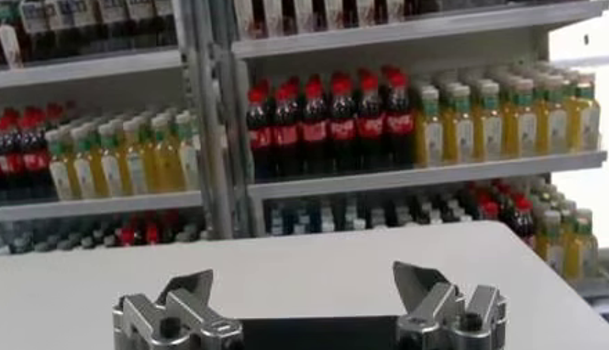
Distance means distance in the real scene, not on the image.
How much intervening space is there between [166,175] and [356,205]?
0.541 metres

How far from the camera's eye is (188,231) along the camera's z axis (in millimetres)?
1321

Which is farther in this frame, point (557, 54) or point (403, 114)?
point (557, 54)

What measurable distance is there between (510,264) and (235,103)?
80.4 cm

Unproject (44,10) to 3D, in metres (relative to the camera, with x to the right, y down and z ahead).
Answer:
(-0.667, -0.422, 1.158)

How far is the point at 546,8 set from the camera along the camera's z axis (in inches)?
41.48

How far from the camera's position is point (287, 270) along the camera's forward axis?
56.0 cm

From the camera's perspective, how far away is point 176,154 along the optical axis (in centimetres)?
119.4

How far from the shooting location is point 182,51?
3.346 feet

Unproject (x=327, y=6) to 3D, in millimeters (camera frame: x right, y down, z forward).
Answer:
(54, -408, 1113)

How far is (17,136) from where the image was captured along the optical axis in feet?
3.981

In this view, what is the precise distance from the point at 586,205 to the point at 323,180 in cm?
96.6

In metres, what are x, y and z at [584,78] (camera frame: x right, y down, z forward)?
(0.672, -0.232, 1.112)

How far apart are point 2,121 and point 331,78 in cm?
90.7

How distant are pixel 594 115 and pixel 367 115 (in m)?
0.537

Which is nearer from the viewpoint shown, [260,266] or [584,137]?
[260,266]

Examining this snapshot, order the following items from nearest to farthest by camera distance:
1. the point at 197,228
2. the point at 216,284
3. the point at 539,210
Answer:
the point at 216,284, the point at 539,210, the point at 197,228

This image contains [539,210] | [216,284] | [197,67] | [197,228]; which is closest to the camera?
[216,284]

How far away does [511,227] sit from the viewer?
3.816 ft

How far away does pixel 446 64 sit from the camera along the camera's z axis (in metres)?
1.415

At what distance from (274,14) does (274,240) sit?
682 mm

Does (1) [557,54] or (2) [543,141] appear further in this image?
(1) [557,54]

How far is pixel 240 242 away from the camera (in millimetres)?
656
